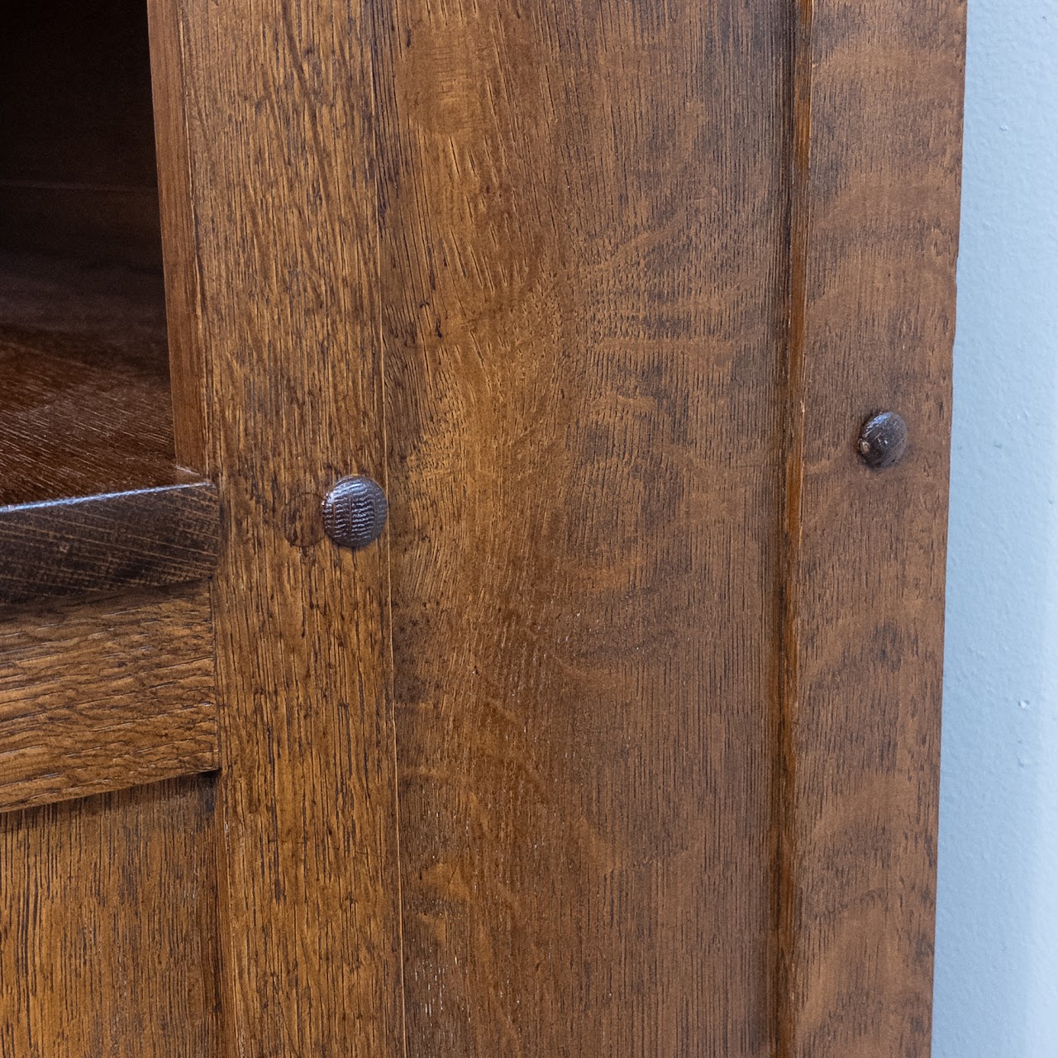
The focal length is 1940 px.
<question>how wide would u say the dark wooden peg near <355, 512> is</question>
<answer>approximately 0.5 inches</answer>
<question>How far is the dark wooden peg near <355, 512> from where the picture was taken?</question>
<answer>approximately 13.8 inches</answer>
